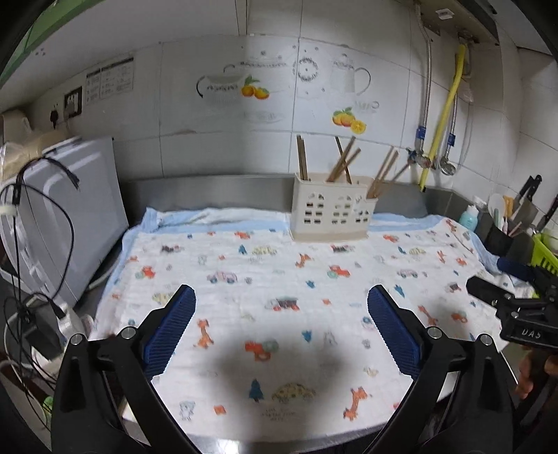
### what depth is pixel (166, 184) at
I'd estimate 47.4 cm.

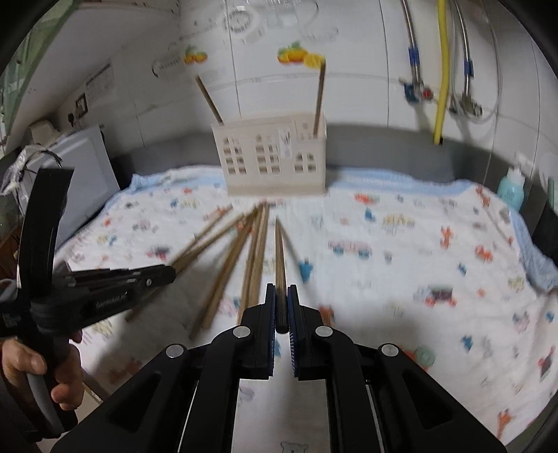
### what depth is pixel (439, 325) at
I'd estimate 15.6 cm.

